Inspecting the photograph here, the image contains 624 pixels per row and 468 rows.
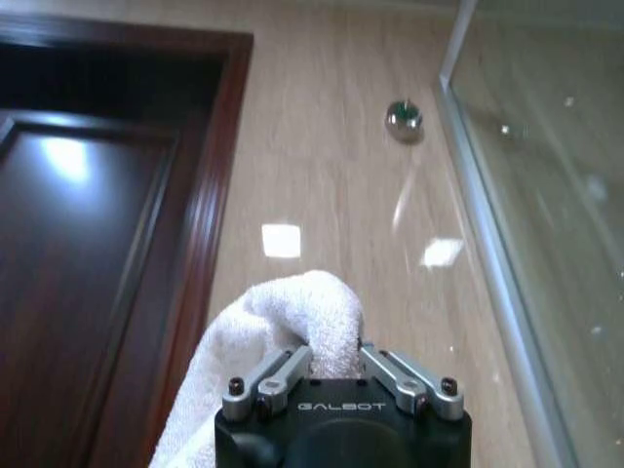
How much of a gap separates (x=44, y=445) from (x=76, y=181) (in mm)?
443

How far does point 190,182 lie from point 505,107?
692mm

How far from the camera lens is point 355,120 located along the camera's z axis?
0.77 metres

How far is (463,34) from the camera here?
0.74 meters

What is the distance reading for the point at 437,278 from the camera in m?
0.60

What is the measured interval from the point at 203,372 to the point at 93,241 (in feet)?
2.04

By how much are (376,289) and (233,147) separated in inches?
14.94

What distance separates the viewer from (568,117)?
0.47 metres

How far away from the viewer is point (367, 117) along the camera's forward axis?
782 millimetres

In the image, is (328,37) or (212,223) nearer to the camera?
(212,223)

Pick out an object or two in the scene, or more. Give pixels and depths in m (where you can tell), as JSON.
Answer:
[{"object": "glass shower panel", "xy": [546, 195]}, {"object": "towel", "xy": [302, 323], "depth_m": 0.193}, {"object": "small round metal fitting", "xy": [403, 117], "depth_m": 0.752}, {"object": "beige wall", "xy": [331, 175], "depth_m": 0.686}]

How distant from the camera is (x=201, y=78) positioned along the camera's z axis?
2.793 ft

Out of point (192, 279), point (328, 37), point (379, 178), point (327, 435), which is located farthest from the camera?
point (328, 37)

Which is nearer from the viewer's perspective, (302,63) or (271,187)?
(271,187)

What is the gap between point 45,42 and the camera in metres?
0.81

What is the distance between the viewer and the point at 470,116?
737 mm

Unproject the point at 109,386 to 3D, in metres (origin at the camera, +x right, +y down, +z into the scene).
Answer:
(-0.368, 0.205, 0.561)

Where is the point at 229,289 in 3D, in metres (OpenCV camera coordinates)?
(-0.151, 0.072, 0.554)
